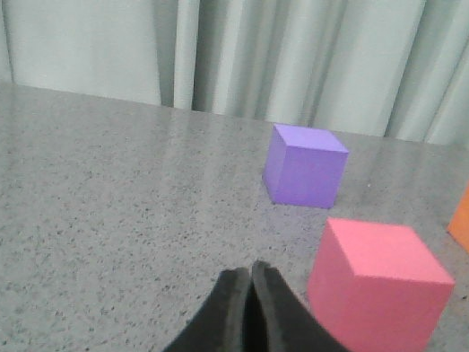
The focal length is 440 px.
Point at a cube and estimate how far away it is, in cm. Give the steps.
Position in the image: (379, 289)
Edges: (312, 269), (443, 309)
Apparent span = sqrt((443 - 312)^2 + (309 - 269)^2) = 137 px
Actual span ≈ 8.2 cm
Distance = focal length * actual span / apparent span = 440 * 8.2 / 137 = 26.3 cm
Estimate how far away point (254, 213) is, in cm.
39.8
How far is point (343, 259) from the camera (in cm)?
25.3
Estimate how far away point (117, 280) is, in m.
0.284
